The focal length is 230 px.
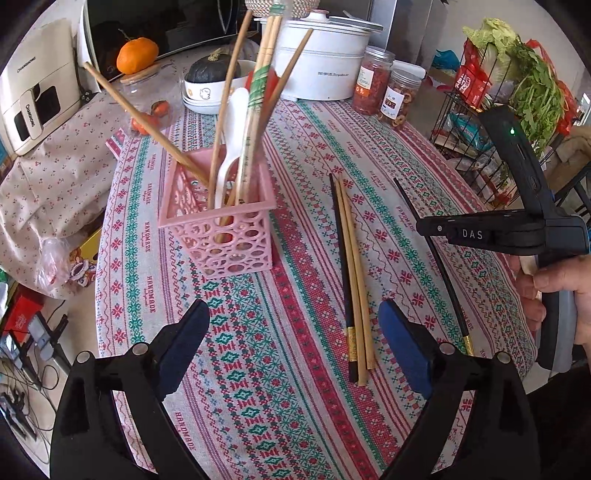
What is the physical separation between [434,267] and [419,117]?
134.3 cm

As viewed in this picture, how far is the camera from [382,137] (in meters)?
0.362

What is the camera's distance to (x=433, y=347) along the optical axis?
0.067 m

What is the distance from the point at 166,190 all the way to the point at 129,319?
0.147 metres

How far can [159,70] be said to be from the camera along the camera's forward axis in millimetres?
266

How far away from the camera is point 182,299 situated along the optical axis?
199mm

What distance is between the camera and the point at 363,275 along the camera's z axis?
21.9 cm

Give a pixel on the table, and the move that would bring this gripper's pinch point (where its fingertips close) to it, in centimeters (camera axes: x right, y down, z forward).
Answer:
[280, 369], offset (-1.3, 7.5, 4.3)

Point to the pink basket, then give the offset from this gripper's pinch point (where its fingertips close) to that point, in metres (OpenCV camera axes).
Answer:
(218, 229), offset (-0.052, -0.043, 0.019)

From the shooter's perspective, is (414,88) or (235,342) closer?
(235,342)

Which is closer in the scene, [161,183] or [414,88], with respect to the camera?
[161,183]

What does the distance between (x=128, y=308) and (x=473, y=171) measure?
0.704m

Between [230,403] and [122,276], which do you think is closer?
[230,403]

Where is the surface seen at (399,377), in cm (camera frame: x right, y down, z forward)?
(9.8, 12.8, 16.9)

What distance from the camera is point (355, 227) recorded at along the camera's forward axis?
25.4 cm

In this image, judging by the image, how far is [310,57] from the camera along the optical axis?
12.06 inches

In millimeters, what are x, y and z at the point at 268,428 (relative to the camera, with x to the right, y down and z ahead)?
(-23, 158, 143)

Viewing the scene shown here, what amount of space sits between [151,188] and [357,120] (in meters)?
0.376

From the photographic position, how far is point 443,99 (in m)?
1.538
